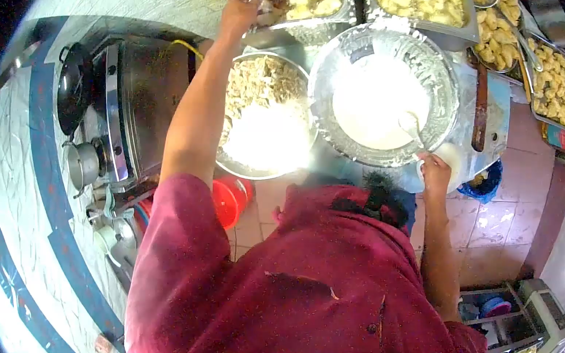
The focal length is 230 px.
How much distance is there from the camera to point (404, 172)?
2.048 feet

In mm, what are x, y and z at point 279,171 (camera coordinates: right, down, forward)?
(-10, -16, 740)

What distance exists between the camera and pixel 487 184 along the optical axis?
891 millimetres

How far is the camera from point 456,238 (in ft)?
3.799

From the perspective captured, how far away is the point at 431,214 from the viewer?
0.383 meters

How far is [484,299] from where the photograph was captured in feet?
3.614

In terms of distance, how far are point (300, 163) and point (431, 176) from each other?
40.1 cm

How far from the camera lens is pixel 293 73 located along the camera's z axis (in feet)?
1.976

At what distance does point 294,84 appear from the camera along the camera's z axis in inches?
23.72

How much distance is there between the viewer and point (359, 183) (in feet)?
2.145

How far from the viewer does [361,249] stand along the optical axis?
286 mm

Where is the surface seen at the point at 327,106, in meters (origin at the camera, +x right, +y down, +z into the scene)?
(0.111, -0.184, 0.558)

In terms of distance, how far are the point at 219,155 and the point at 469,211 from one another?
156.4 cm

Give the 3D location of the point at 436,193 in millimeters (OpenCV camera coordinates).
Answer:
(310, 26, 377)
